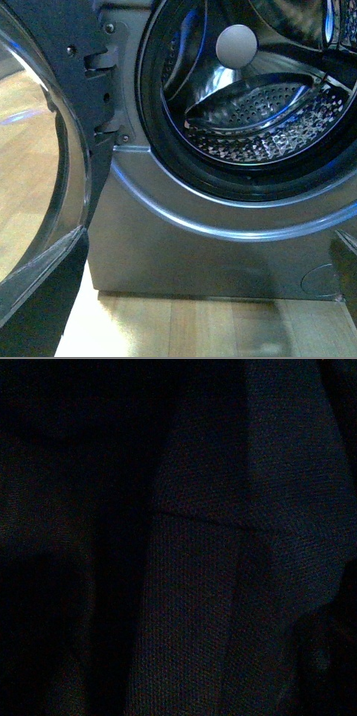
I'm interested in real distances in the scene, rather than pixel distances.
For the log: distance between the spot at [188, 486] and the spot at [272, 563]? approx. 2.5 centimetres
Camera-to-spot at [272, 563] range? approx. 6.5 centimetres
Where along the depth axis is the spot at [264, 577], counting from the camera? approx. 6.6 centimetres
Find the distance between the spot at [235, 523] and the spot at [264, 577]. approx. 1.3 centimetres
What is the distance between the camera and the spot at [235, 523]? approx. 6.4 centimetres
